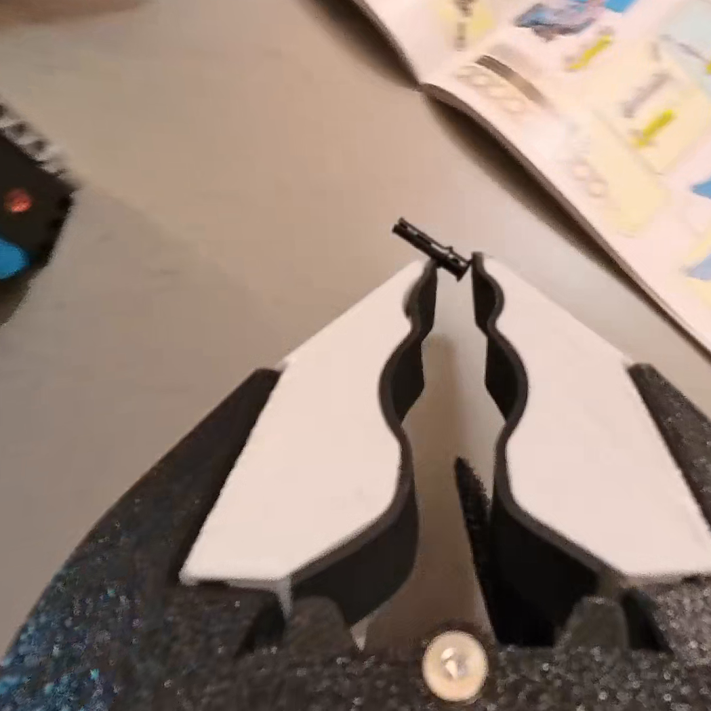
Measured from the camera, the surface at column 131, row 544 sits behind the matching silver screw at pixel column 454, row 666 by 21 mm.
Measured from the camera, the surface at column 82, row 372 sits behind the surface at column 516, row 553 by 116 mm.
Measured from the camera, the surface at column 105, row 373 sits behind the surface at column 230, row 601 by 120 mm.
Measured from the camera, the surface at column 358, row 297 sits behind the surface at column 373, row 577 by 109 mm.
The distance from the surface at column 82, row 372 to the matching silver screw at pixel column 454, row 666 is 163 mm.
